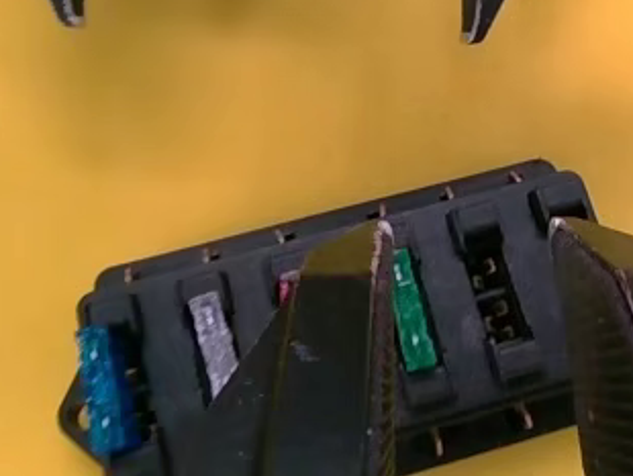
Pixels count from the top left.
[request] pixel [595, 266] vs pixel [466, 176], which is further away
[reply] pixel [466, 176]
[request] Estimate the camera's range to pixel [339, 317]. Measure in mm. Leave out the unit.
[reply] 73
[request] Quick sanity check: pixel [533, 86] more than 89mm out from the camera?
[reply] yes
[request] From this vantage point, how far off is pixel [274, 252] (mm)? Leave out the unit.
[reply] 140
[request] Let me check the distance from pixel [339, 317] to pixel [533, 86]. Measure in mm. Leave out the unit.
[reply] 109
